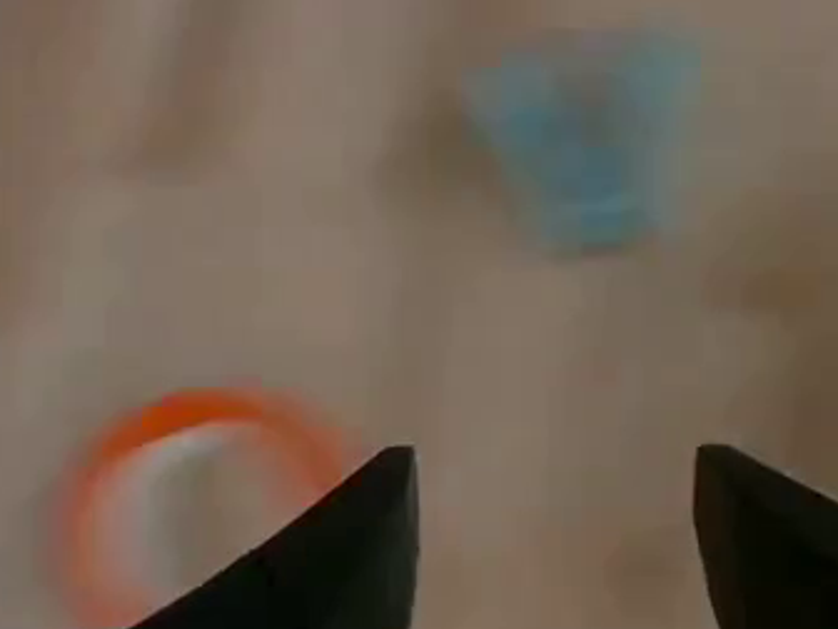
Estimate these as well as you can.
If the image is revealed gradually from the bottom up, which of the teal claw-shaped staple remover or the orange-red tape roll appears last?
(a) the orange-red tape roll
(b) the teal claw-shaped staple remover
(b)
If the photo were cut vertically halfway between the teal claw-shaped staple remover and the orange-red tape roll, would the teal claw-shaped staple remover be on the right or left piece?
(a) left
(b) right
(b)
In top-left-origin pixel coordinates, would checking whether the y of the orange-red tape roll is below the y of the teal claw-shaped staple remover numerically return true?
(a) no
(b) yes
(a)
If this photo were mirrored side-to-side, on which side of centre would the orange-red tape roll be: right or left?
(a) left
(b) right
(b)
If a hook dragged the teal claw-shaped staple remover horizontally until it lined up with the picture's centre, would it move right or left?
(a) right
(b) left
(b)
